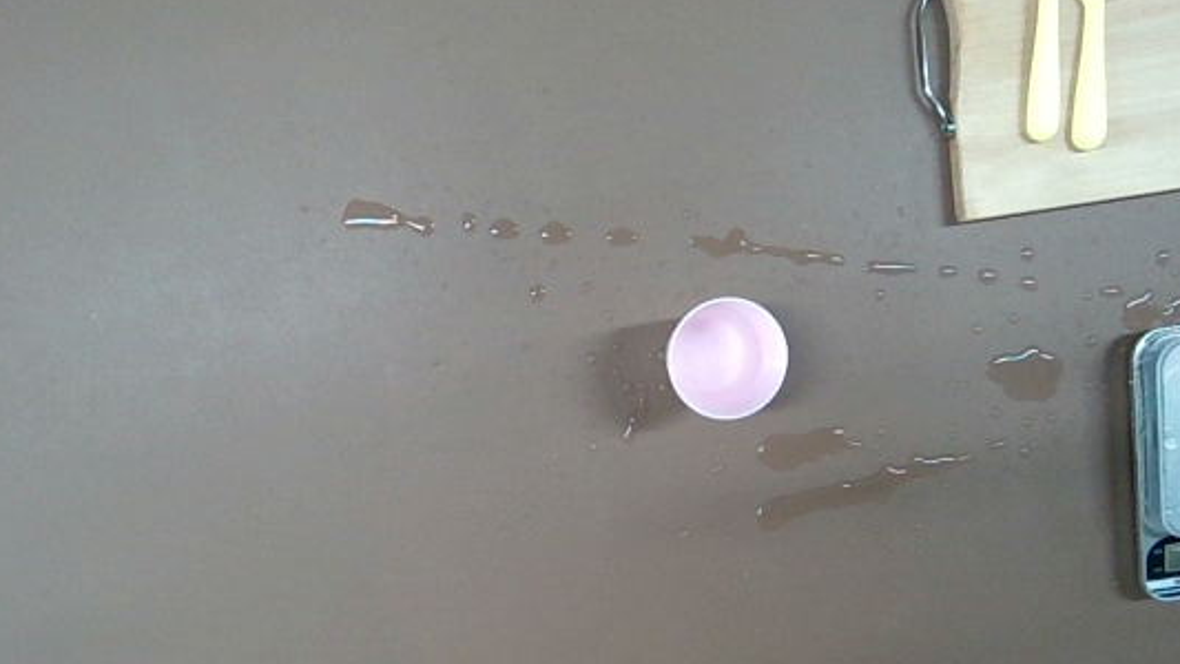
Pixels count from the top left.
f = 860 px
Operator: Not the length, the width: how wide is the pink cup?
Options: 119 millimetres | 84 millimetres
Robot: 84 millimetres
